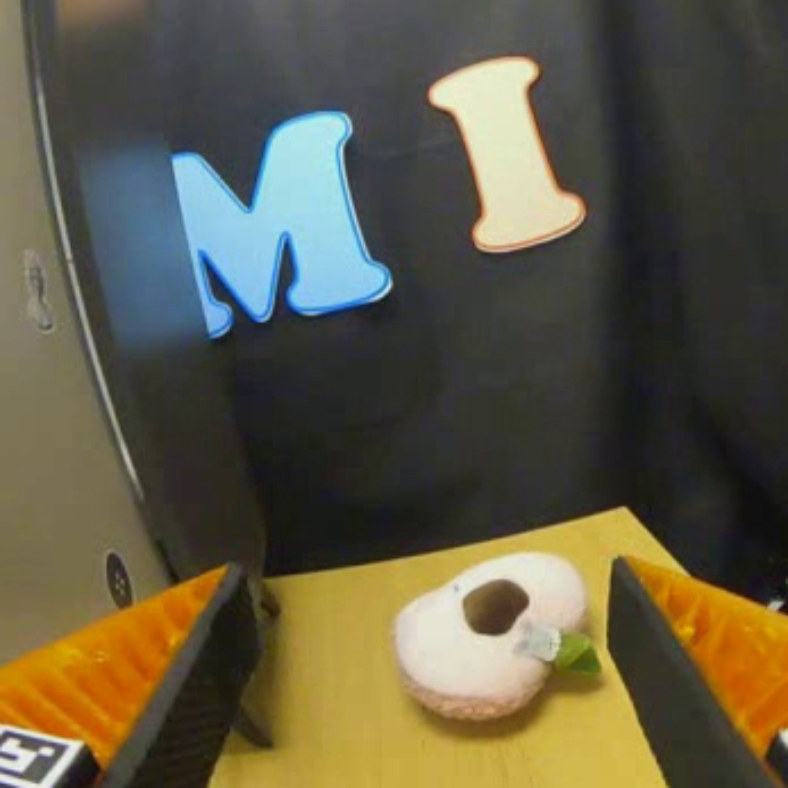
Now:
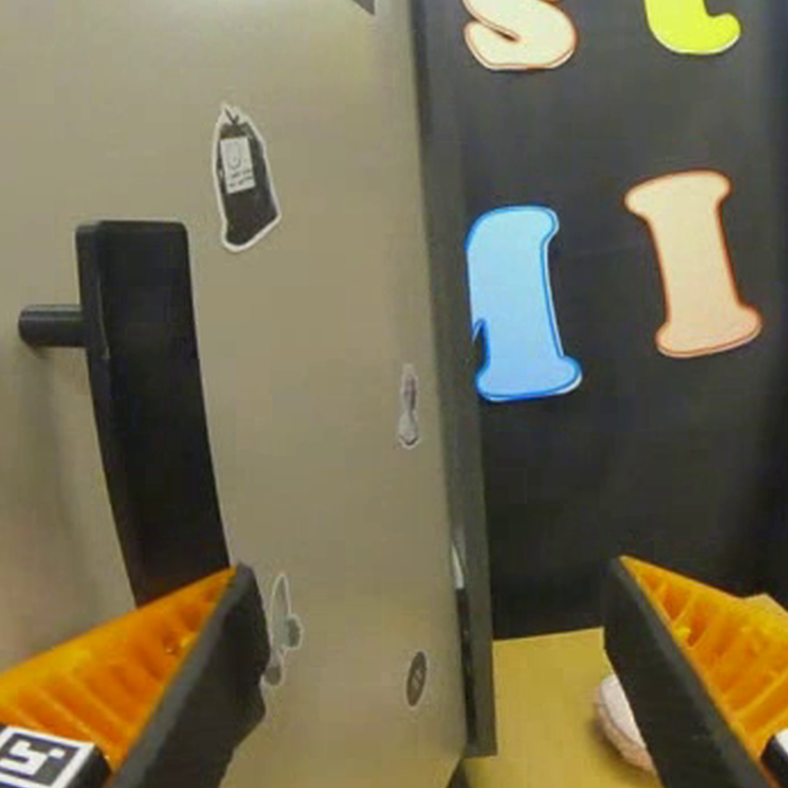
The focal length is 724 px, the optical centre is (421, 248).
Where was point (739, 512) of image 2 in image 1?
[591, 417]
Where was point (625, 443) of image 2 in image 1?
[452, 348]
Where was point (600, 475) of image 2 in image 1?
[432, 385]
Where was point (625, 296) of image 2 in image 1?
[434, 194]
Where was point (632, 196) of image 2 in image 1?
[434, 91]
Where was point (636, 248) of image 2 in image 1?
[443, 143]
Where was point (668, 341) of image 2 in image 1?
[485, 237]
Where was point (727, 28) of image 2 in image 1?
out of view
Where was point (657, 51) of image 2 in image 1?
out of view
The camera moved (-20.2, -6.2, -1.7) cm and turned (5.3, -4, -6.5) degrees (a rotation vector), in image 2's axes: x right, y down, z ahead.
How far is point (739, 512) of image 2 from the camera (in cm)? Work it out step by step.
In image 1: (591, 417)
Lens distortion: too large to triangulate
Depth ≈ 92.0 cm
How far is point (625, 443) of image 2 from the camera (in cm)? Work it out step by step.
In image 1: (452, 348)
Lens distortion: too large to triangulate
Depth ≈ 95.6 cm
